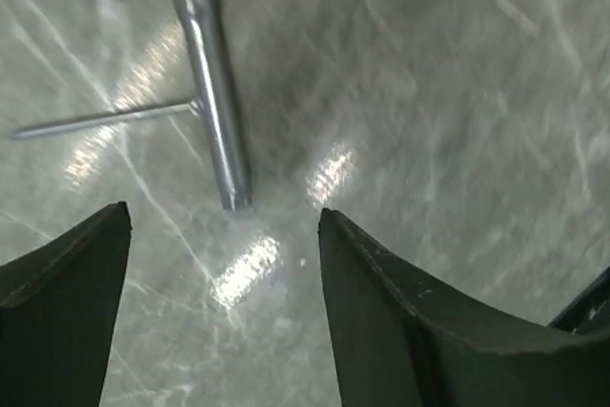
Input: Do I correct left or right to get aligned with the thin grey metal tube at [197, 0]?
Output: The side of the gripper that the thin grey metal tube at [197, 0] is on is the left.
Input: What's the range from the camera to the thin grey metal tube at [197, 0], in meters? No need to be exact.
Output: The image puts the thin grey metal tube at [197, 0] at a depth of 0.24 m.
